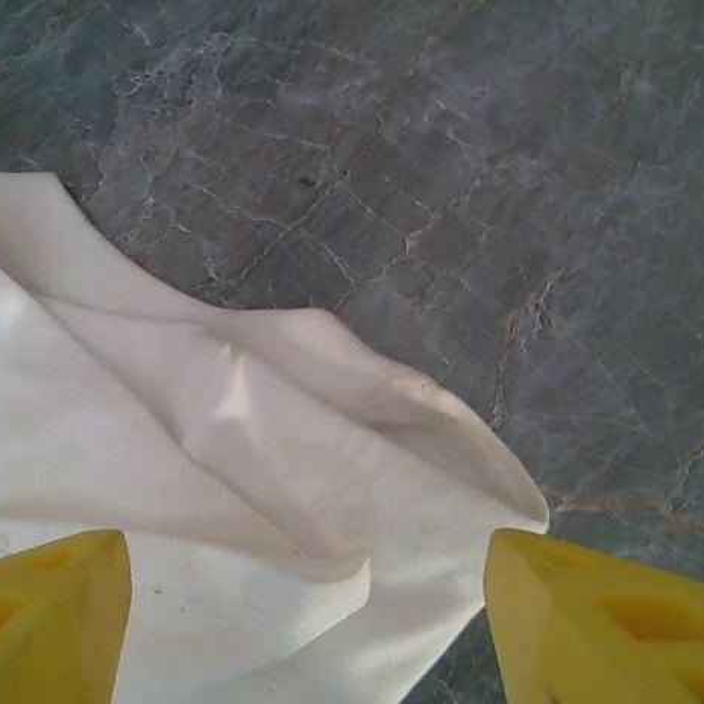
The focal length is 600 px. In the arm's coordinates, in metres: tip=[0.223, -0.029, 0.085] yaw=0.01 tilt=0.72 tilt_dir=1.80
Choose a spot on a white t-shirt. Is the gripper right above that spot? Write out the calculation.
White t-shirt: at (43, 416)
Where the gripper would land: (352, 529)
Offset right in the picture ≈ -0.091 m
Offset up in the picture ≈ 0.031 m
Picture right, in the arm's axes = (cos(yaw), sin(yaw)) = (cos(0.01), sin(0.01)) = (1.000, 0.010)
Picture up, in the arm's axes = (-sin(yaw), cos(yaw)) = (-0.010, 1.000)
Move = offset right · picture right + offset up · picture up = -0.091 · (1.000, 0.010) + 0.031 · (-0.010, 1.000) = (-0.091, 0.030) m
Goal = tip + move = (0.223, -0.029) + (-0.091, 0.030) = (0.132, 0.001) m
Length of the move = √((-0.091)² + 0.030²) = 0.096 m
Lined up (within 0.02 m)? 0.096 ≥ 0.02, so no
